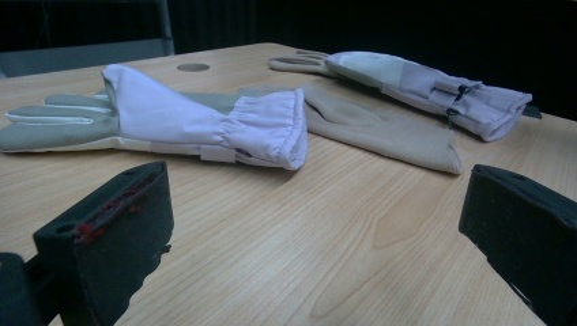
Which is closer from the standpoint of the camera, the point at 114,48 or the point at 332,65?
the point at 332,65

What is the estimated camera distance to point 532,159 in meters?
0.272

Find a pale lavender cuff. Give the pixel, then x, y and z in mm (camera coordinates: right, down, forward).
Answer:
(436, 84), at (165, -88, 330)

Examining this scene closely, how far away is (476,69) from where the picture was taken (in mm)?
473

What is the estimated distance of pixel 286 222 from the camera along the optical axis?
0.612ft

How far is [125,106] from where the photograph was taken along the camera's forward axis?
0.232m

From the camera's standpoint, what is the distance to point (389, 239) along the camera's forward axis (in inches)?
7.00

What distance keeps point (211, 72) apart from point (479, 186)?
42.5 cm

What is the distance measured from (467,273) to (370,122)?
17.5cm

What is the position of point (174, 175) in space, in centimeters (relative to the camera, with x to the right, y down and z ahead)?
(-8.5, 0.9, 22.0)

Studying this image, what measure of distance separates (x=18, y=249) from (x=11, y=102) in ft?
0.801

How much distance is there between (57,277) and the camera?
5.5 cm

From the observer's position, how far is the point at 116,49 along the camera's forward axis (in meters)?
0.934

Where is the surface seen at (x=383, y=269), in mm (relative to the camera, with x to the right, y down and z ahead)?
(51, 58, 159)

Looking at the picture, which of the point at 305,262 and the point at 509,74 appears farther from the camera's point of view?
the point at 509,74

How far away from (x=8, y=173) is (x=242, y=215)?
0.175 metres

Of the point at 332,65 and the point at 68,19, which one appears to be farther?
the point at 68,19

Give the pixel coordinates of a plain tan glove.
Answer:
[380, 125]

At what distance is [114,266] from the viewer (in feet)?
0.207
